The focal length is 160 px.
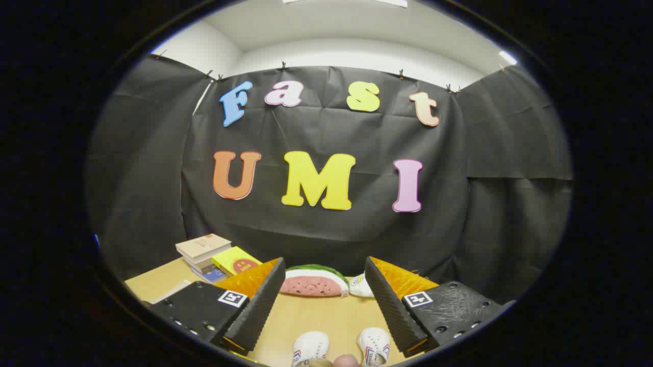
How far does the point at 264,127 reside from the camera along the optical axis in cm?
84.7

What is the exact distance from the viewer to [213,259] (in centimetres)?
48.8

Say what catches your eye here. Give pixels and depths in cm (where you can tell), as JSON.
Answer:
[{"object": "wooden table", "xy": [316, 318]}, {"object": "yellow book", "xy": [235, 261], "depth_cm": 54.2}, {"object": "watermelon-slice toy", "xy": [312, 283], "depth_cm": 49.5}]

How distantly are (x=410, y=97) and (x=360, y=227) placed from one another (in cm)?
97.0

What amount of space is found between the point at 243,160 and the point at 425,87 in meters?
1.346

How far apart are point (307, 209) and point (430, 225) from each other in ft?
2.230

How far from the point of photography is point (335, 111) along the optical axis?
829 mm

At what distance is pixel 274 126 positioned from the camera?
84.3 centimetres

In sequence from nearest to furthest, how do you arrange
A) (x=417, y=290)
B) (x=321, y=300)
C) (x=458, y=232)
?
(x=417, y=290) < (x=321, y=300) < (x=458, y=232)

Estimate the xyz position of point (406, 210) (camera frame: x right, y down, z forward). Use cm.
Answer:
(38.9, 14.0, 77.8)

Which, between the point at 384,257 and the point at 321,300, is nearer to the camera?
the point at 321,300

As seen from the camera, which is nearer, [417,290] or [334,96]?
[417,290]

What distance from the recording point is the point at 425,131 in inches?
31.85

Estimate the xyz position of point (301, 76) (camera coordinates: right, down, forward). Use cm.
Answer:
(-19.9, -83.6, 83.6)

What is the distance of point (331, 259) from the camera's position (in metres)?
0.782

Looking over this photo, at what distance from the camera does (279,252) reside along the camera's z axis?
31.00 inches

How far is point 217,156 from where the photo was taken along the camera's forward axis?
848 millimetres

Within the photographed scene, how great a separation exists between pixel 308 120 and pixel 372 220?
695 millimetres
